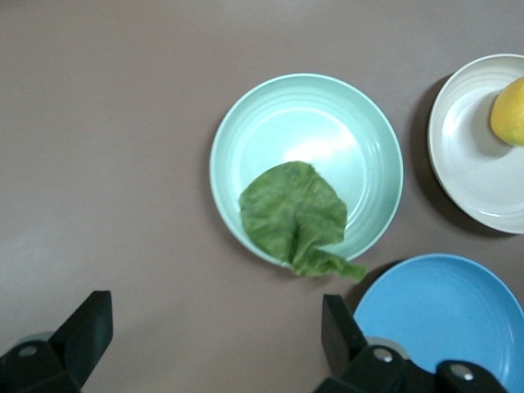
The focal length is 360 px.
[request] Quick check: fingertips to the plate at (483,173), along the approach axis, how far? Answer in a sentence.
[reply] The fingertips would draw even with the plate at (483,173) after a forward move of 24.6 cm.
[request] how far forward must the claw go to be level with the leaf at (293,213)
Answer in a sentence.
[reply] Looking down the gripper's axis, the fingertips are behind the leaf at (293,213) by 21.0 cm.
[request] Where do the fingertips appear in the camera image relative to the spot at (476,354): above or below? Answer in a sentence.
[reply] In the camera image, the fingertips are above the spot at (476,354).
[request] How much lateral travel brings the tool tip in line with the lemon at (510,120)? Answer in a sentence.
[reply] For the fingers to line up with the lemon at (510,120), the hand should shift 29.9 cm to the right.
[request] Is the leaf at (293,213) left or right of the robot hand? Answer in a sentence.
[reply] With respect to the fingers, the leaf at (293,213) is located on the right.
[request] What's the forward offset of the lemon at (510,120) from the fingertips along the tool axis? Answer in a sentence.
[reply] Along where the gripper points, the separation between its tips and the lemon at (510,120) is 22.5 cm.
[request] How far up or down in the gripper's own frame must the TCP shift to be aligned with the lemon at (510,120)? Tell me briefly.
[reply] Move the gripper 10.2 cm up.
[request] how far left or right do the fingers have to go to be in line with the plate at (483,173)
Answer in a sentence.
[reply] The lateral move that lines the hand up with the plate at (483,173) is 28.8 cm to the right.
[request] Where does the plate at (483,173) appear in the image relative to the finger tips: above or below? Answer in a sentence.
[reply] In the image, the plate at (483,173) is above the finger tips.
